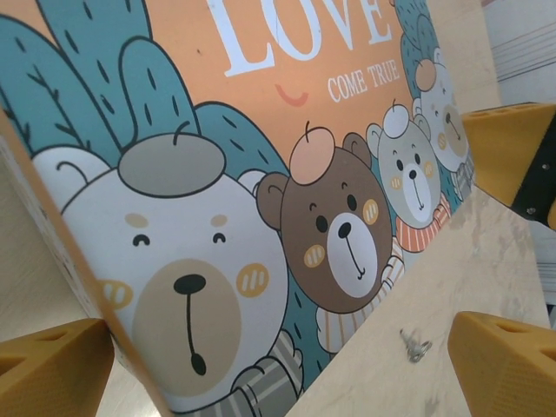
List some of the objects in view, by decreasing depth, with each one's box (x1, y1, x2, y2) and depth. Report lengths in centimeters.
- cartoon bear box: [367, 104, 451, 268]; 12.7 cm
- cartoon bear box: [257, 128, 404, 354]; 9.6 cm
- cartoon bear box: [33, 134, 303, 417]; 6.9 cm

